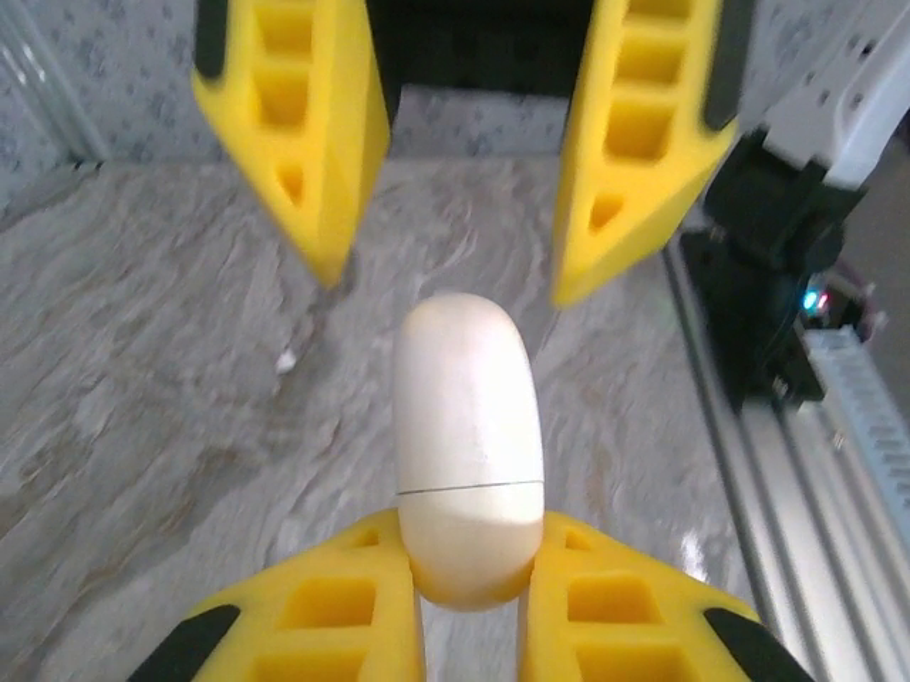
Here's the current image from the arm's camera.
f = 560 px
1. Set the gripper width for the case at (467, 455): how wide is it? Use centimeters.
1.9cm
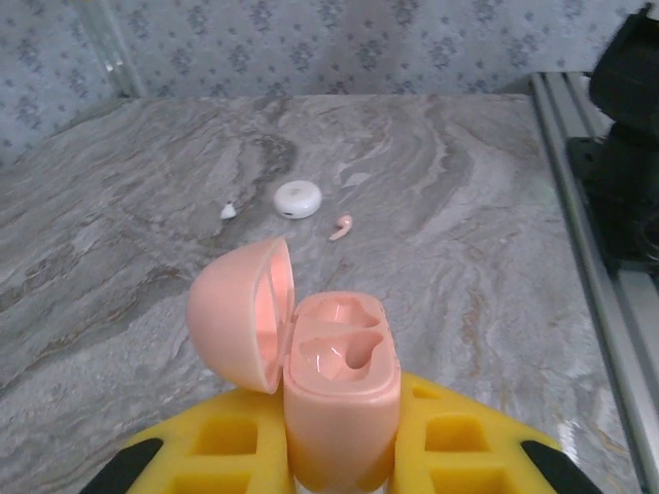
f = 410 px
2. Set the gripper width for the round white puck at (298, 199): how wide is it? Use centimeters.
4.9cm
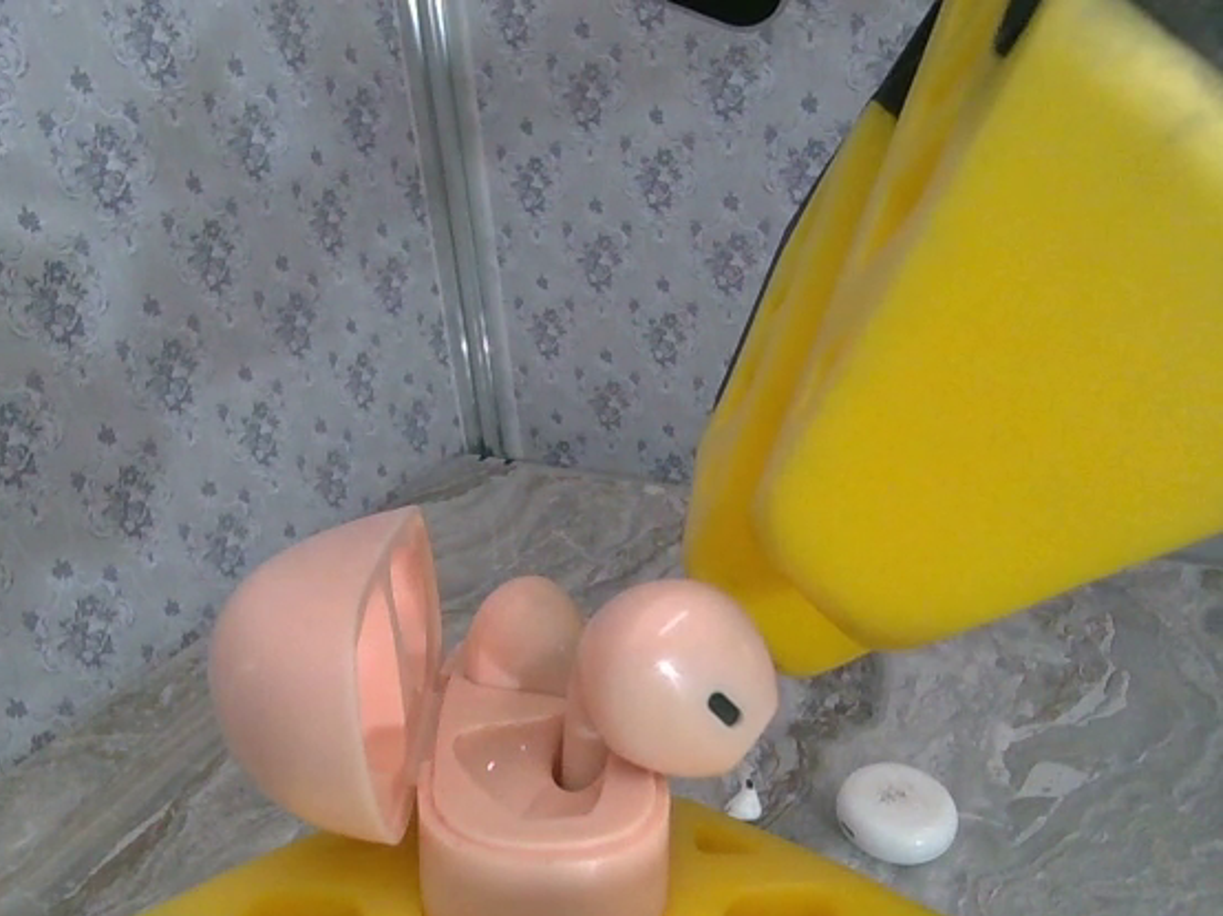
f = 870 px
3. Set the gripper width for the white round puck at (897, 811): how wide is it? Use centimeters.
4.9cm
